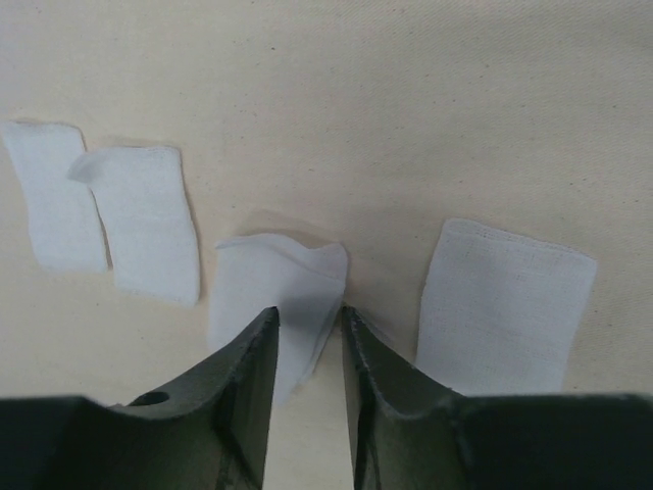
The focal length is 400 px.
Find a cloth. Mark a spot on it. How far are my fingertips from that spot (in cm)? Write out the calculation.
Where the fingertips would meet: at (311, 314), depth ≈ 14.8 cm
Cloth: at (504, 298), depth ≈ 12.4 cm
Ahead = object depth - fingertip depth = 12.4 - 14.8 = -2.4 cm
Right of the fingertips ≈ 6.2 cm
Down from the fingertips ≈ -0.9 cm
Straight-line distance = sqrt(ahead^2 + right^2 + down^2) = sqrt((-2.4)^2 + 6.2^2 + (-0.9)^2) = 6.7 cm
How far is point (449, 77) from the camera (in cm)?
11.0
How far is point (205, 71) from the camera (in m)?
0.134
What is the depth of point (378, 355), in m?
0.097
